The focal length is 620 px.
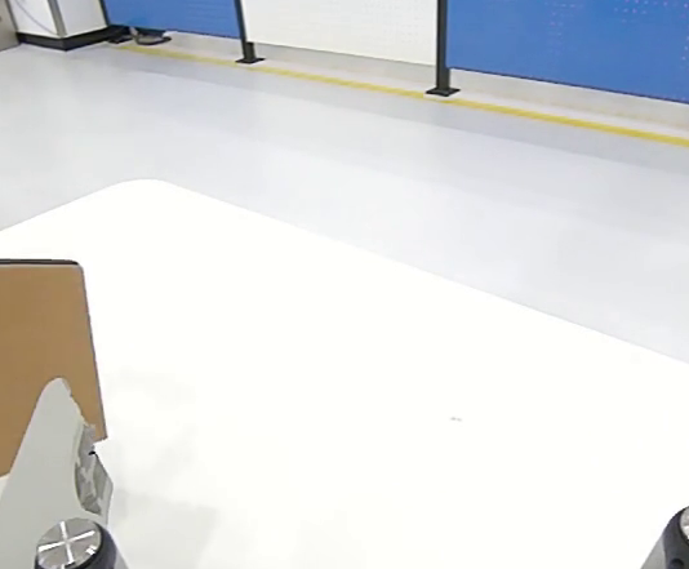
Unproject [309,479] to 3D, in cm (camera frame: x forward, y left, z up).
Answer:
(38.2, 2.9, -12.6)

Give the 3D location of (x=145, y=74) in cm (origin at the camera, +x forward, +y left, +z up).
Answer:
(369.2, 115.2, 113.5)

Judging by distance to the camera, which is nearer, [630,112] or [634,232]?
[634,232]

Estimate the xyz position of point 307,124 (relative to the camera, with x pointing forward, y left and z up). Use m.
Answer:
(2.849, 0.206, 0.674)

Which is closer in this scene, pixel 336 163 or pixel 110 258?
pixel 110 258

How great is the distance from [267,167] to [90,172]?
0.670 m

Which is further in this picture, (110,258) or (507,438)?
(110,258)

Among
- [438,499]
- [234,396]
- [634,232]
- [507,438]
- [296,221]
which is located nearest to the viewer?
[438,499]

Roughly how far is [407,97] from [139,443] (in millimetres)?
2870

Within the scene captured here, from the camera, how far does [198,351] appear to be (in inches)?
19.84

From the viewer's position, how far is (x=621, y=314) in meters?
1.516

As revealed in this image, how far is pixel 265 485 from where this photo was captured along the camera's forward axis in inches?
15.04

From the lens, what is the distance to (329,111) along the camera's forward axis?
2973mm

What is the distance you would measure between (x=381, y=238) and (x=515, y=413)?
1537 mm

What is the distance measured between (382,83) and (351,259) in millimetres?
2849

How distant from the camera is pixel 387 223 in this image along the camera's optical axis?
2014 mm

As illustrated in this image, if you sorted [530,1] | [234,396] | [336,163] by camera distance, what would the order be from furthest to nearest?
[530,1], [336,163], [234,396]

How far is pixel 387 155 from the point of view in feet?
8.175

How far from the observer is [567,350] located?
461mm

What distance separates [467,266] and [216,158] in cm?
124.5

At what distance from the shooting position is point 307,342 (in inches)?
19.69

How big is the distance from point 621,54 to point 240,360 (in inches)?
100.54

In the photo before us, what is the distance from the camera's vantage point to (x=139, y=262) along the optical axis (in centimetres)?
62.8
